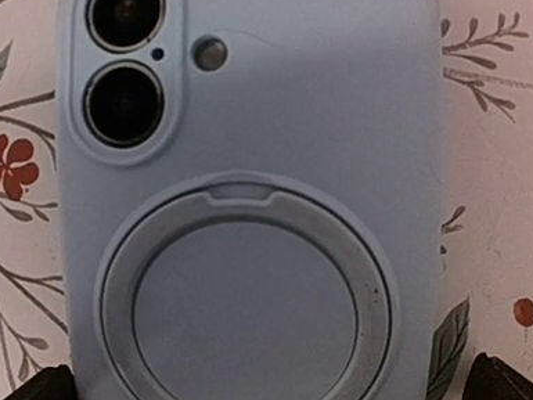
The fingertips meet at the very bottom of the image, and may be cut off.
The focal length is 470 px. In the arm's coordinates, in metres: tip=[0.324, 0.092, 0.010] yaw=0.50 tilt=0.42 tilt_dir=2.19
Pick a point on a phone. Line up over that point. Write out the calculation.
Phone: pixel (248, 94)
Spot straight below the gripper: (270, 397)
Offset right in the picture ~ -0.002 m
Offset up in the picture ~ 0.064 m
Picture right, in the arm's axes = (cos(yaw), sin(yaw)) = (cos(0.50), sin(0.50)) = (0.878, 0.479)
Picture up, in the arm's axes = (-sin(yaw), cos(yaw)) = (-0.479, 0.878)
Move = offset right * picture right + offset up * picture up = -0.002 * (0.878, 0.479) + 0.064 * (-0.479, 0.878) = (-0.032, 0.055) m
Goal = tip + move = (0.324, 0.092) + (-0.032, 0.055) = (0.292, 0.147) m
Length of the move = sqrt((-0.032)**2 + 0.055**2) = 0.064 m
Already lined up (within 0.02 m)? 0.064 >= 0.02, so no
